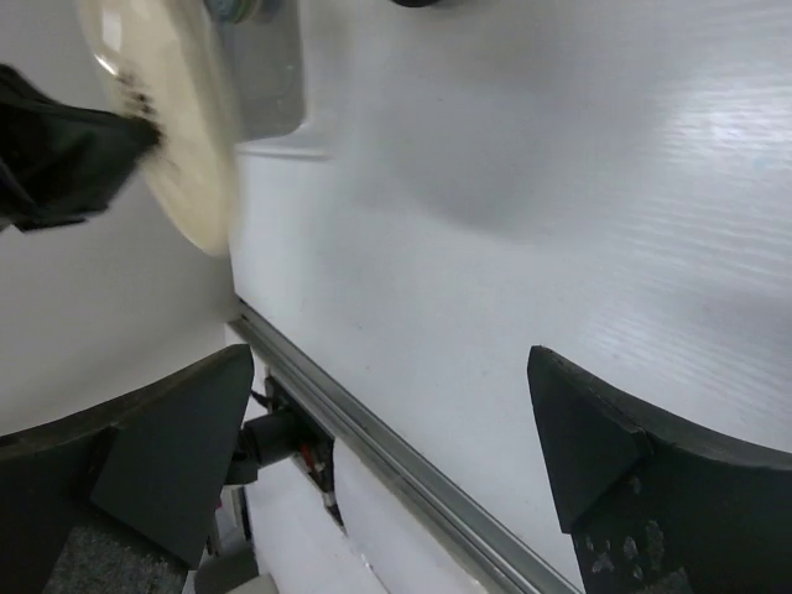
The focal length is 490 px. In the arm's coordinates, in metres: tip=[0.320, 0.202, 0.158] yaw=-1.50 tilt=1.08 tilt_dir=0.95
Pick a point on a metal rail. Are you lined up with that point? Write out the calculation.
Metal rail: pixel (477, 538)
Where the gripper would land if it went straight down: (640, 290)
Error right in the picture ≈ -0.113 m
Error up in the picture ≈ -0.233 m
Picture right, in the arm's axes = (cos(yaw), sin(yaw)) = (cos(-1.50), sin(-1.50)) = (0.071, -0.997)
Picture up, in the arm's axes = (-sin(yaw), cos(yaw)) = (0.997, 0.071)
Move = error right · picture right + error up · picture up = -0.113 · (0.071, -0.997) + (-0.233) · (0.997, 0.071) = (-0.240, 0.096) m
Goal = tip + move = (0.320, 0.202) + (-0.240, 0.096) = (0.080, 0.298) m
Distance to move = √((-0.240)² + 0.096²) = 0.258 m
Lined up (within 0.02 m)? 0.258 ≥ 0.02, so no
